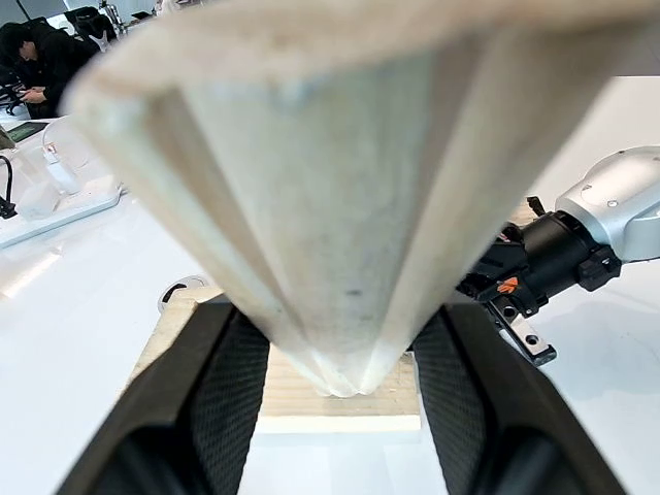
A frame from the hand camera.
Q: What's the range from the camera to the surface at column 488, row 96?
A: Maybe 4.1 cm.
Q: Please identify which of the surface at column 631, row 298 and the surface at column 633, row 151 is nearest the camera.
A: The surface at column 633, row 151 is closest.
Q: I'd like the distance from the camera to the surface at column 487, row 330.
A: About 6.6 cm.
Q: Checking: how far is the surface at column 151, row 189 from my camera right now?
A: Estimated at 4.9 cm.
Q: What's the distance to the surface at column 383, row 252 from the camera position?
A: Its depth is about 5.6 cm.
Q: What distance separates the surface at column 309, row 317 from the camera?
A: Close to 7.1 cm.
